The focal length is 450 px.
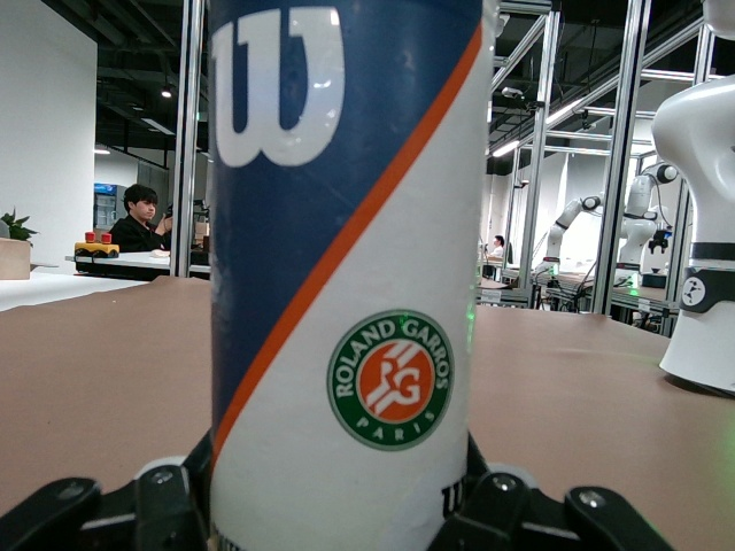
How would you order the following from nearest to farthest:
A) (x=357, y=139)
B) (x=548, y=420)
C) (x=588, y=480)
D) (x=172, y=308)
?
(x=357, y=139) → (x=588, y=480) → (x=548, y=420) → (x=172, y=308)

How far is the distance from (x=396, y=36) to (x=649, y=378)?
0.65m

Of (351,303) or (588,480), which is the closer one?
(351,303)

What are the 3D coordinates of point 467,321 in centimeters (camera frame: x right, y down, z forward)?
(2.2, 0.9, 9.9)

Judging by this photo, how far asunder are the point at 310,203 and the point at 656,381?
2.088 feet

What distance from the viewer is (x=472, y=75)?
0.292 feet

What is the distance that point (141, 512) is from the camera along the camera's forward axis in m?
0.10

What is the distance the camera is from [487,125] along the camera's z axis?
0.10m

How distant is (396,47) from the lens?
81 mm

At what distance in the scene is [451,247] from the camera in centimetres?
9.1

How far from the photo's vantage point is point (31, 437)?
29.8 cm

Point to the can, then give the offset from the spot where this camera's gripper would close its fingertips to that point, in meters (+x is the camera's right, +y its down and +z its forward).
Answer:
(345, 276), offset (0.005, -0.063, -0.080)

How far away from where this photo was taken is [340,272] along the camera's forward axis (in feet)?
0.28

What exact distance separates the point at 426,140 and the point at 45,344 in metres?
0.59

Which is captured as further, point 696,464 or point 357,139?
point 696,464

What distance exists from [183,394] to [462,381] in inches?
14.39

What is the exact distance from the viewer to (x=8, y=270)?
3.415 feet

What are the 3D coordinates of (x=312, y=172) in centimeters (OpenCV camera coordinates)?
(-1.1, -2.0, 8.3)
